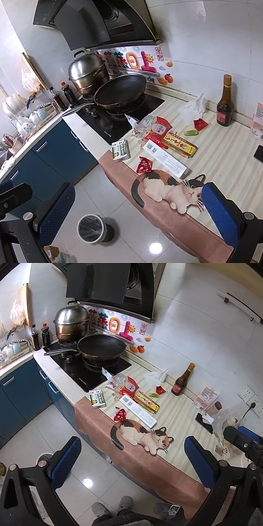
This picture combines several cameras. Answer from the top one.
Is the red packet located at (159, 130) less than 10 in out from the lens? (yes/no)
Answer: No.
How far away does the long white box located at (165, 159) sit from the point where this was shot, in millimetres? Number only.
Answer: 533
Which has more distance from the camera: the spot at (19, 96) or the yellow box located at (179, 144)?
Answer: spot at (19, 96)
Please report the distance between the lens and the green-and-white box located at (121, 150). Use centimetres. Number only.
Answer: 67
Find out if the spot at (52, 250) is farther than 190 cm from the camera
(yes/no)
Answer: No.
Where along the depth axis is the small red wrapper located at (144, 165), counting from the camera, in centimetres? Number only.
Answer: 58
